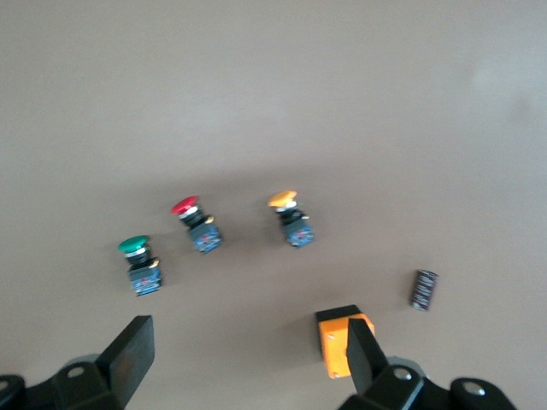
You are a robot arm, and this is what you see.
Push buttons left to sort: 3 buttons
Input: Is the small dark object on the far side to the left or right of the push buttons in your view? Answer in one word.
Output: Right
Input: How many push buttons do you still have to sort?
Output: I still have 3 buttons to sort.
Input: how far between pixel (248,172) and pixel (356,301)
[m] Just the number.
Output: 0.277
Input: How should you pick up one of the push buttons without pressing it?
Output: Grip it gently by the sides of its body rather than pushing down on its cap.
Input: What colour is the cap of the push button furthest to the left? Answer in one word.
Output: Green
